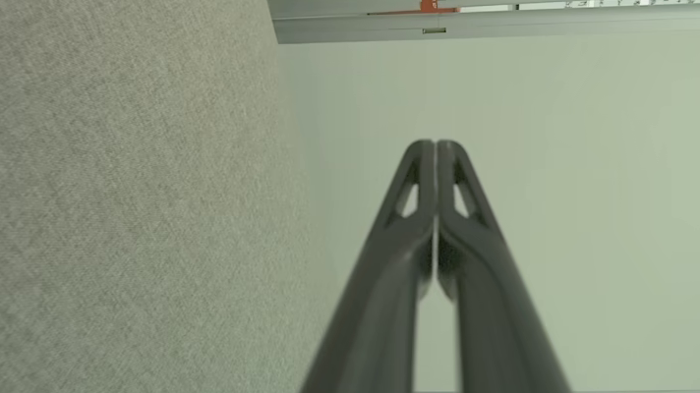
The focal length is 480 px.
What's farther from the viewpoint: the surface at (129, 352) or the surface at (623, 117)?
A: the surface at (129, 352)
B: the surface at (623, 117)
Answer: B
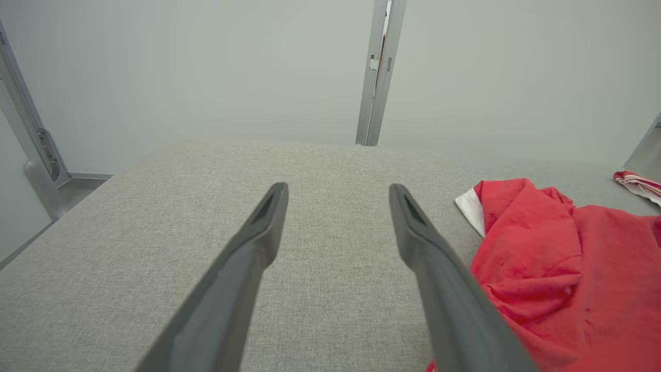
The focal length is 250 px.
What's farther from the viewpoint: the surface at (204, 36) or the surface at (416, 231)?
A: the surface at (204, 36)
B: the surface at (416, 231)
Answer: A
